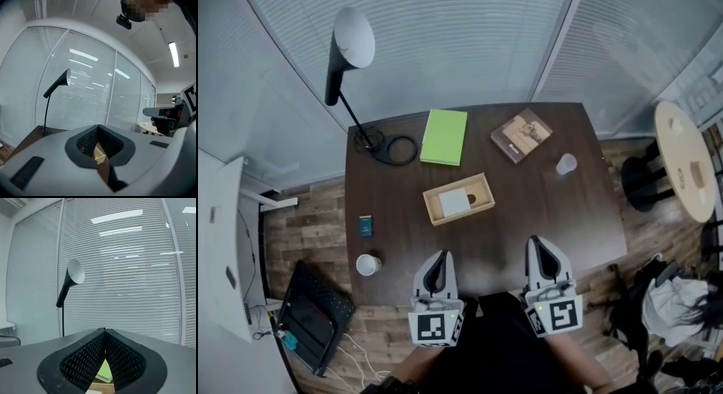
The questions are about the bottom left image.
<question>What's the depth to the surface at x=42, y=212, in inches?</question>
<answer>39.5</answer>
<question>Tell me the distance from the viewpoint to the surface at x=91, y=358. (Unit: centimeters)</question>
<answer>9.7</answer>
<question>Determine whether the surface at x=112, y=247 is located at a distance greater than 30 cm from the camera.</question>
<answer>yep</answer>
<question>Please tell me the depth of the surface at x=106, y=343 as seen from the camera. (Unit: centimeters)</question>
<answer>11.2</answer>
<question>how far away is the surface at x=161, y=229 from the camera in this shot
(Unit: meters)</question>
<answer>0.630</answer>
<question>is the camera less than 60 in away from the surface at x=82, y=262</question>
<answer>yep</answer>
